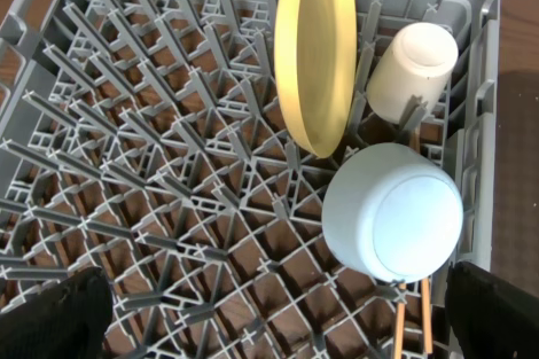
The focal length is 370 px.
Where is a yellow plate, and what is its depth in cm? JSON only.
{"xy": [314, 39], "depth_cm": 35.5}
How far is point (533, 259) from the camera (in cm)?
35.9
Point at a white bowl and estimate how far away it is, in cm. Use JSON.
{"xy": [391, 209], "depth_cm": 27.8}
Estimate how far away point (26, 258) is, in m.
0.392
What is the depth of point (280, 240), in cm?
38.1
